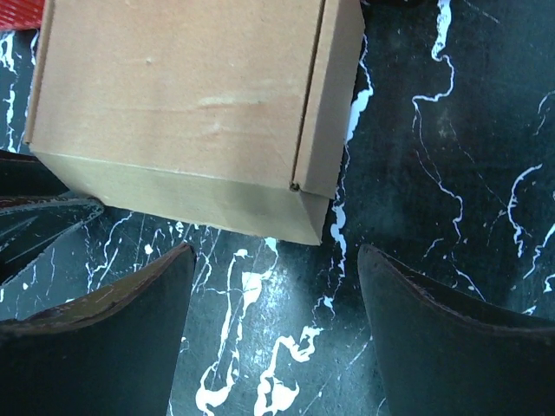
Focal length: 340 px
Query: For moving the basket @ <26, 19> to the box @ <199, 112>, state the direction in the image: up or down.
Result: down
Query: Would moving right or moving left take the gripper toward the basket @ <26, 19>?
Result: left
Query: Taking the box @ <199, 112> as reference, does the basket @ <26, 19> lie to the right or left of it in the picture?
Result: left
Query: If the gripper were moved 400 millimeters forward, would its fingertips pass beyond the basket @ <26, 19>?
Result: yes
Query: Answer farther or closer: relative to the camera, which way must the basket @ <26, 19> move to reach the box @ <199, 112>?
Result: closer
